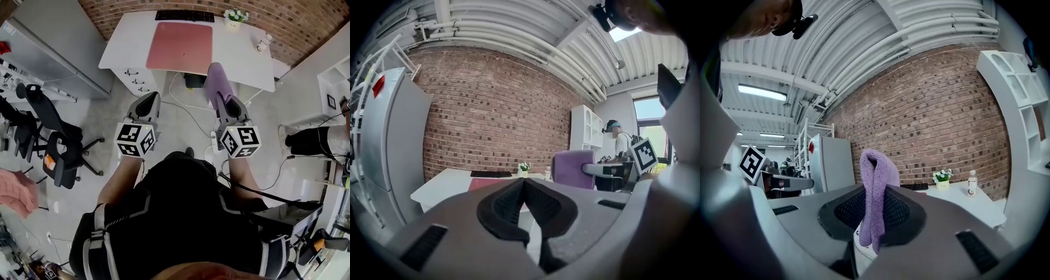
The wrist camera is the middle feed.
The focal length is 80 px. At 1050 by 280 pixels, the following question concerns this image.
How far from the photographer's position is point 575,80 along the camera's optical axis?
1.370 metres

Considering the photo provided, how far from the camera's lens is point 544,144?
123.1cm

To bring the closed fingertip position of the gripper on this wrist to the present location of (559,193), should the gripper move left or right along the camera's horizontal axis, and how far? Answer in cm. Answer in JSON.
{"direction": "right", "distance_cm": 2.5}

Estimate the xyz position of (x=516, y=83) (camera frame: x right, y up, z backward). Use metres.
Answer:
(-0.100, 0.799, -1.050)

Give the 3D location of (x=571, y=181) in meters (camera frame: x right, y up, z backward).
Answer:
(0.136, -0.122, -0.204)

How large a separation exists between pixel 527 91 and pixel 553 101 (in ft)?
1.707

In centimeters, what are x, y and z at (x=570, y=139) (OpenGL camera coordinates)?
(85.5, -0.3, -139.7)

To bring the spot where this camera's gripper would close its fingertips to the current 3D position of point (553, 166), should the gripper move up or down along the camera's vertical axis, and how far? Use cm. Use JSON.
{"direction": "down", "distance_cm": 3.3}

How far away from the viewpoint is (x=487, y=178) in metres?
0.734

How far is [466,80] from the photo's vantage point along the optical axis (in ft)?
2.548

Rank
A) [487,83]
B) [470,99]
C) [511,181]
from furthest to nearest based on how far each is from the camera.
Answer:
[487,83]
[470,99]
[511,181]

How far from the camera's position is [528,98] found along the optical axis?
3.669 feet

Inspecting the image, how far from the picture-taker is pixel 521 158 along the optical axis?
1.085 m

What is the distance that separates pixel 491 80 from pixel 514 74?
14.78 inches

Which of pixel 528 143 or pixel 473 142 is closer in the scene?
pixel 473 142

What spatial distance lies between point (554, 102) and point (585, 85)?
97.6 cm

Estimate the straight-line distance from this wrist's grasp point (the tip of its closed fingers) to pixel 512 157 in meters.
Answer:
0.954

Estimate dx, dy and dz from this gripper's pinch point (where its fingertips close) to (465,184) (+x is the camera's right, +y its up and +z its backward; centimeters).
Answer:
(-48.0, -32.1, -42.5)

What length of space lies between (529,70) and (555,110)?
2.685 ft

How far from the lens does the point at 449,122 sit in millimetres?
732

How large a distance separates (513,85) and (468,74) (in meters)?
0.634

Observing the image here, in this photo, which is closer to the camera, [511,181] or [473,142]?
[511,181]

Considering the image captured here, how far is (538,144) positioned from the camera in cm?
118.2

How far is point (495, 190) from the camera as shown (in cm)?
7.1

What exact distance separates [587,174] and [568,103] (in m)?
1.714

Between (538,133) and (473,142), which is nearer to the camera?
(473,142)

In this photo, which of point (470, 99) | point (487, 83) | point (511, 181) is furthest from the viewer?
point (487, 83)
